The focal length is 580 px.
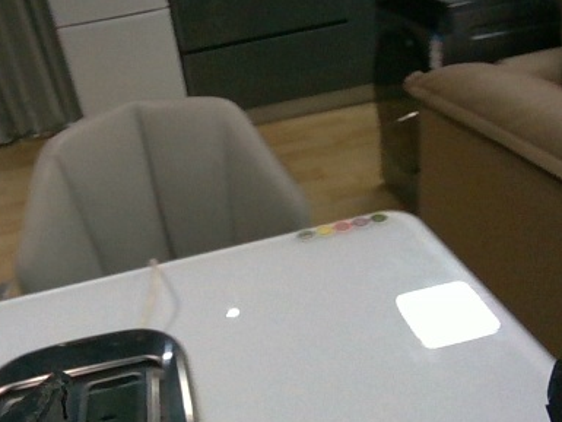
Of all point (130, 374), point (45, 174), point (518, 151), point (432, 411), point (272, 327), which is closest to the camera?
point (130, 374)

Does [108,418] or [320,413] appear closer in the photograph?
[108,418]

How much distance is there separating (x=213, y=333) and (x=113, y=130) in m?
0.46

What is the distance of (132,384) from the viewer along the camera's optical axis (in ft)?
1.23

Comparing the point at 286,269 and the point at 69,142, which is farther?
the point at 69,142

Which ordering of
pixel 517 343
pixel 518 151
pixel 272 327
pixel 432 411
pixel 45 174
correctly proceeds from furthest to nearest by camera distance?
1. pixel 518 151
2. pixel 45 174
3. pixel 272 327
4. pixel 517 343
5. pixel 432 411

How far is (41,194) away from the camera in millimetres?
904

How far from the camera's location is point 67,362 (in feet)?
1.26

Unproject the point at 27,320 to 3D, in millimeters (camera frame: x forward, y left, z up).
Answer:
(747, 341, -147)

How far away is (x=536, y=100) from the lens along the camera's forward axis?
54.84 inches

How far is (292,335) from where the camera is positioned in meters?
0.67

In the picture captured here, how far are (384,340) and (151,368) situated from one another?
1.118 ft

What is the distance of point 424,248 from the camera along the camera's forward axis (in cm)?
79.7

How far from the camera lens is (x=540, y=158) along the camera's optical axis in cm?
128.5

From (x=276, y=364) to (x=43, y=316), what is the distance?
0.34 m

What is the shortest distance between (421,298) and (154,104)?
573 mm

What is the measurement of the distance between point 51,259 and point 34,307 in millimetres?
134

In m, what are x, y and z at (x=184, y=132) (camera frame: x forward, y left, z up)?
(0.990, 0.165, 0.133)

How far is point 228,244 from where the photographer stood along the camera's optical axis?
1.02 metres

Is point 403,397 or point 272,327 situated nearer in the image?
point 403,397

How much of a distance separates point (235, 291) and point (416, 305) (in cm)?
22.8

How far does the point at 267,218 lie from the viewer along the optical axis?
3.195 ft

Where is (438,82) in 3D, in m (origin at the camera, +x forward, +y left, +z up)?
(1.678, -0.436, 0.355)
